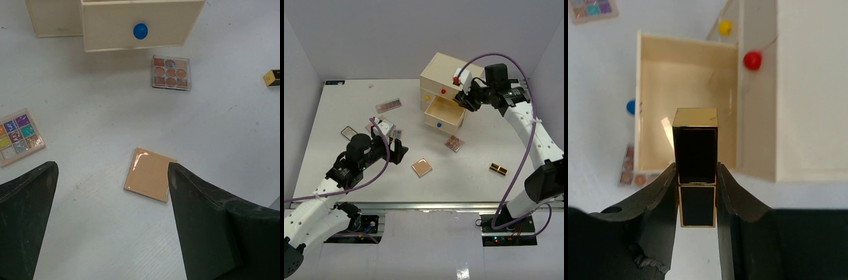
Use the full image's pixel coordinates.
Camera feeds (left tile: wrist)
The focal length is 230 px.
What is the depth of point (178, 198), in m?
0.123
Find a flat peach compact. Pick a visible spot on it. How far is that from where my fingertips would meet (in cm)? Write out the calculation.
Where the fingertips would meet: pixel (111, 167), depth ≈ 14.9 cm
Flat peach compact: pixel (150, 173), depth ≈ 34.6 cm
Ahead = object depth - fingertip depth = 34.6 - 14.9 = 19.7 cm
Right of the fingertips ≈ 5.2 cm
Down from the fingertips ≈ 3.1 cm
Distance = √(ahead² + right² + down²) = √(19.7² + 5.2² + 3.1²) = 20.6 cm
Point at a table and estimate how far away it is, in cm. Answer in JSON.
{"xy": [84, 193], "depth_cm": 33.2}
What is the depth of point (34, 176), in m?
0.115
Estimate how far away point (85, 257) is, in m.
0.303
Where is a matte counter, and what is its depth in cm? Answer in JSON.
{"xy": [90, 116], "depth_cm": 37.6}
